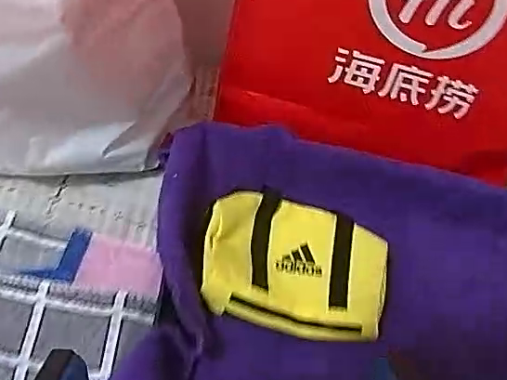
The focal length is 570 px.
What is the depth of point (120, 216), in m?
0.34
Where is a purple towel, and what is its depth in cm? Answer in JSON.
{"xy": [482, 265], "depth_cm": 36.9}
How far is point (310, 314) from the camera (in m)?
0.30
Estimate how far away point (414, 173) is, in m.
0.37
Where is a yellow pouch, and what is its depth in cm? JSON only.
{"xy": [281, 265], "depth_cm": 31.6}
